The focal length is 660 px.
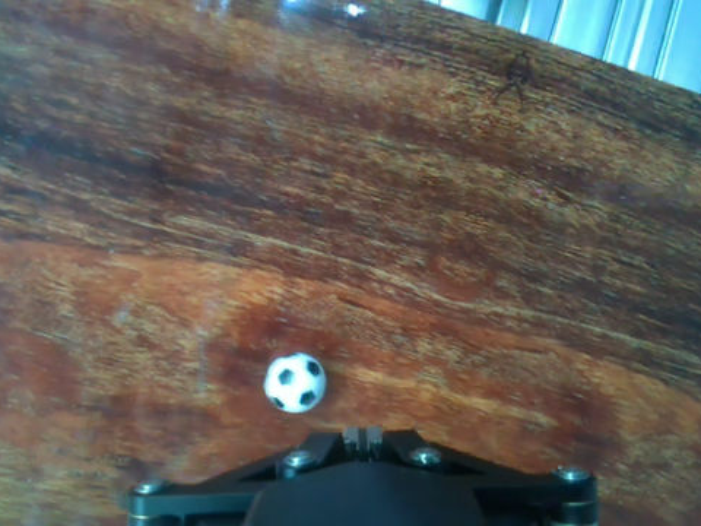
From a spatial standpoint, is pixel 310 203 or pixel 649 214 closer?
pixel 310 203

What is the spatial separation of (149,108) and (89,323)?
0.399ft

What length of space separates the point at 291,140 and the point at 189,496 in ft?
0.941

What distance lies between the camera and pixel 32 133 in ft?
1.166

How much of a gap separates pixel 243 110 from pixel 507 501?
30.1cm

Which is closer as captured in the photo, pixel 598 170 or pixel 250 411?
pixel 250 411

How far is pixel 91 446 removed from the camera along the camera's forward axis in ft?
1.217

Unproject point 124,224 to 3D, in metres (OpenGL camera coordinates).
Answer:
(-0.123, 0.021, -0.367)

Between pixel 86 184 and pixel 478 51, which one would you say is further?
pixel 478 51

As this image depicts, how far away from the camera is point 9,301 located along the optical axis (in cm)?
35.9

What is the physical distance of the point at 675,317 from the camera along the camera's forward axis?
0.430 meters

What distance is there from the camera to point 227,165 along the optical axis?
0.374 metres

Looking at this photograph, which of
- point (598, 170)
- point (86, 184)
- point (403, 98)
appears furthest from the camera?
point (598, 170)

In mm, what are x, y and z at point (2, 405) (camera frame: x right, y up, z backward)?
(-186, -76, -362)

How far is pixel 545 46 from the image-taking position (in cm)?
40.3

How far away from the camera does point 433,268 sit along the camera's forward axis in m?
0.399

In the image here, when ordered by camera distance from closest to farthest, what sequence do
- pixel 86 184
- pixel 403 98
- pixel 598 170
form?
1. pixel 86 184
2. pixel 403 98
3. pixel 598 170

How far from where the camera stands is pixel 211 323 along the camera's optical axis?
0.378 m

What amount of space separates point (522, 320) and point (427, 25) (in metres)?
0.189

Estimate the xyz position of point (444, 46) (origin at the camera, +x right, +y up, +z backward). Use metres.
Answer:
(0.056, 0.130, -0.392)

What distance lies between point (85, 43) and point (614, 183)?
322 millimetres

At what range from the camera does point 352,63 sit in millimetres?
383

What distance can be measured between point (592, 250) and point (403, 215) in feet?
0.415
